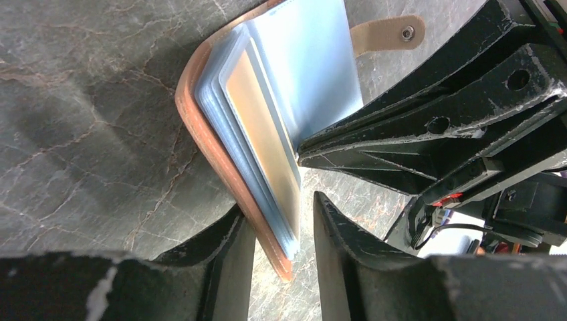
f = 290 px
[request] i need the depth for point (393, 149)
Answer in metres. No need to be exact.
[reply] Its depth is about 0.16 m.
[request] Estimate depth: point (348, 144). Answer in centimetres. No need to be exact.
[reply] About 16 cm.
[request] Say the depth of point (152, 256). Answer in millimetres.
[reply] Around 137 mm.
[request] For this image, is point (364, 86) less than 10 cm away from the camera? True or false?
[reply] False.
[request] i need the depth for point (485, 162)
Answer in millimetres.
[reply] Depth: 138 mm.
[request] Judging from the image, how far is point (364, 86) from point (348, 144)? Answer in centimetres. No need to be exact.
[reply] Around 9 cm.
